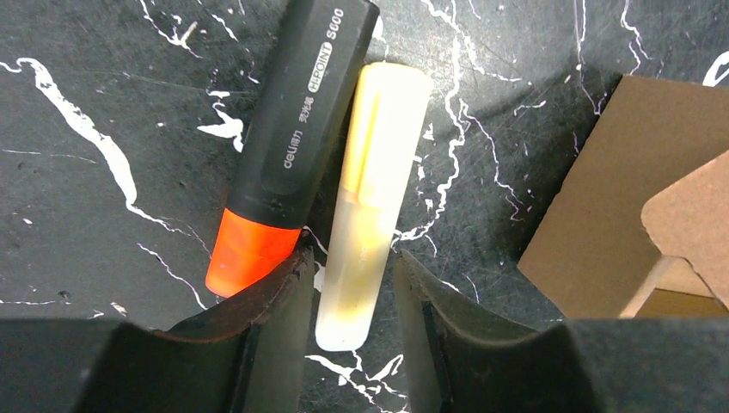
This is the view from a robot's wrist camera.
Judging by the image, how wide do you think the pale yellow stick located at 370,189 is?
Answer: roughly 2.3 centimeters
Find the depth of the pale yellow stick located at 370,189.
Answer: roughly 12.4 centimeters
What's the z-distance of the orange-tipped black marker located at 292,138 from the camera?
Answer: roughly 11.2 centimeters
